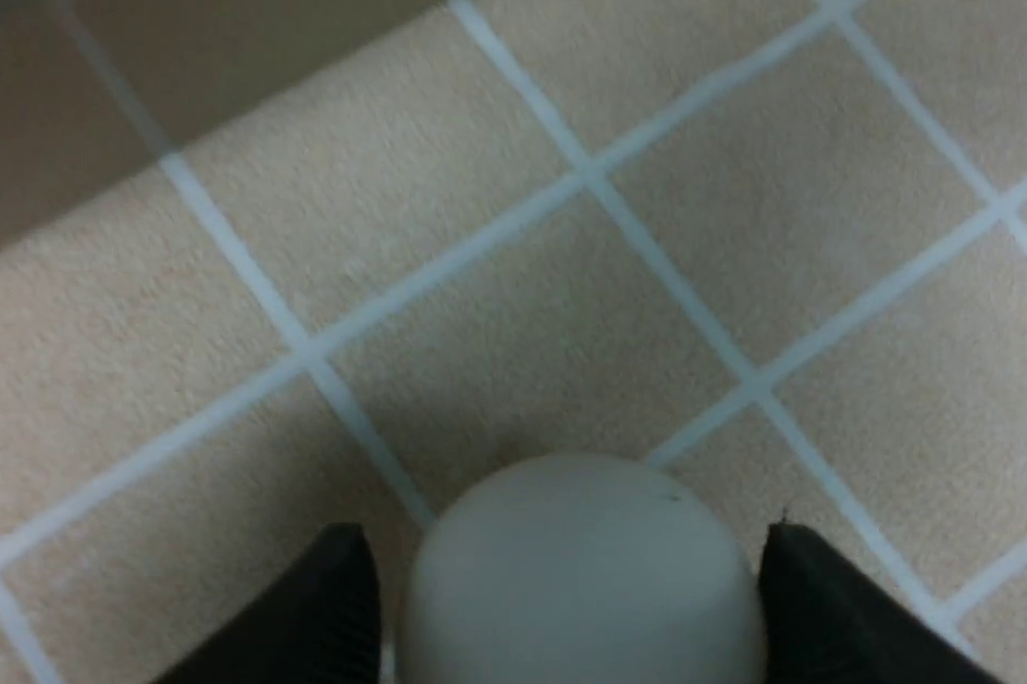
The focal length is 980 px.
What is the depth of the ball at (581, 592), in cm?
10.4
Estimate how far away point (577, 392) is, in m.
0.136
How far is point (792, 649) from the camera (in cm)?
10.4
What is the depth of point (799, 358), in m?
0.141
